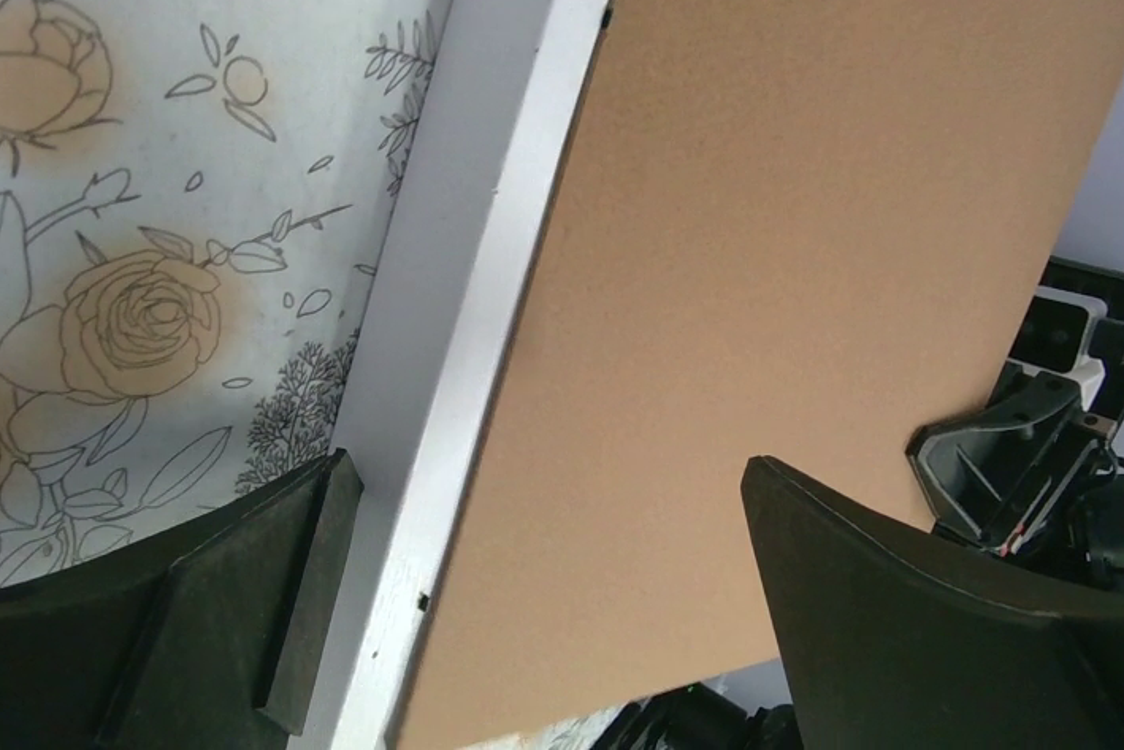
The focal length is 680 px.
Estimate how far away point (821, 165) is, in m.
0.21
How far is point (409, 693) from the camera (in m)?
0.18
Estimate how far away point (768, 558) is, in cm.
13.2
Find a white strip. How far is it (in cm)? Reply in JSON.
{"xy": [519, 35], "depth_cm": 12.6}
